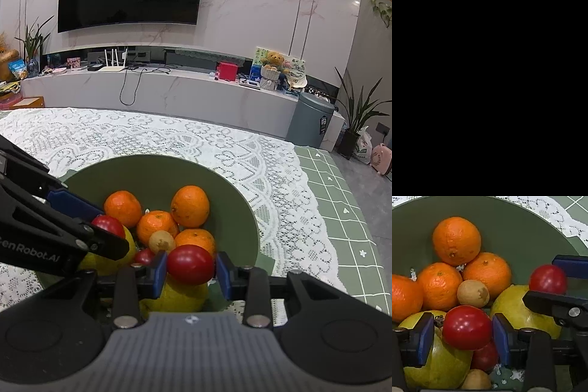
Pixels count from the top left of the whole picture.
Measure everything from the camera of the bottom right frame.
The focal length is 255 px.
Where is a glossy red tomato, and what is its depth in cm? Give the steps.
Pixel: (467, 327)
Edges: (465, 350), (469, 305)
Size in the image = sqrt((469 - 465)**2 + (350 - 305)**2) = 45 px
Physical size ~ 2.7 cm
Distance = focal length * physical size / size in the image = 255 * 2.7 / 45 = 15.3 cm
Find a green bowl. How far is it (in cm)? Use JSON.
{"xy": [519, 223], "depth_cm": 23.8}
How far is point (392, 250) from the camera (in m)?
0.217
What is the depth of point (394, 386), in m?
0.065
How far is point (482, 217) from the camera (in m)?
0.244
